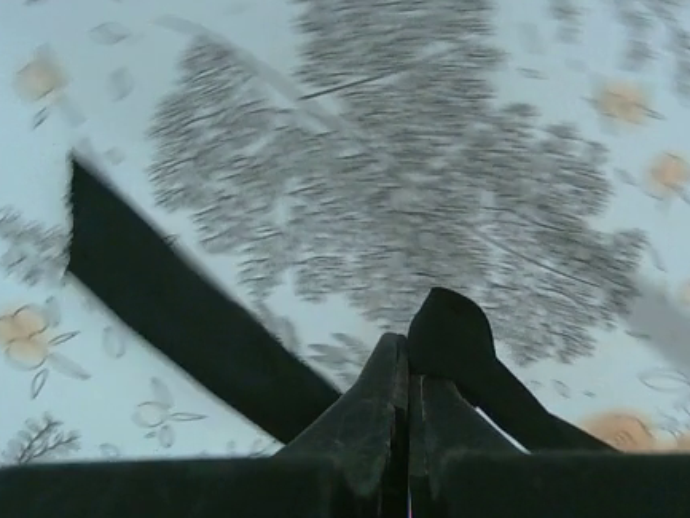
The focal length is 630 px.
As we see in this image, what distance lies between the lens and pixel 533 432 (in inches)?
8.01

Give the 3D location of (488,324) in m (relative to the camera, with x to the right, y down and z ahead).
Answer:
(0.047, 0.021, 0.199)

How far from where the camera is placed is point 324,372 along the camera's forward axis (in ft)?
0.630

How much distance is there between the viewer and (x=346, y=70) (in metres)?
0.173

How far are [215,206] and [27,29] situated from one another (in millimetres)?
61

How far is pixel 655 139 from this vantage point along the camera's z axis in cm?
18.9

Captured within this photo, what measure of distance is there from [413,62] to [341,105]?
2.4 cm

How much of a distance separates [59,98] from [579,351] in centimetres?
17.1

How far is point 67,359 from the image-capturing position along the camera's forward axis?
18.1 centimetres

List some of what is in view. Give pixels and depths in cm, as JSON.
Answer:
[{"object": "ribbon", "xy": [172, 303], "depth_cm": 18.1}]

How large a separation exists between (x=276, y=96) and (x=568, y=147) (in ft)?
0.289

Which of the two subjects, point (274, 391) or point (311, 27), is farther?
point (274, 391)

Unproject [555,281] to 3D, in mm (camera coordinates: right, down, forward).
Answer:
(68, 7, 196)

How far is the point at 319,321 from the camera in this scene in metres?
0.188

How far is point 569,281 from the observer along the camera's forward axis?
0.196 metres

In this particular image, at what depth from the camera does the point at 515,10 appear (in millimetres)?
175
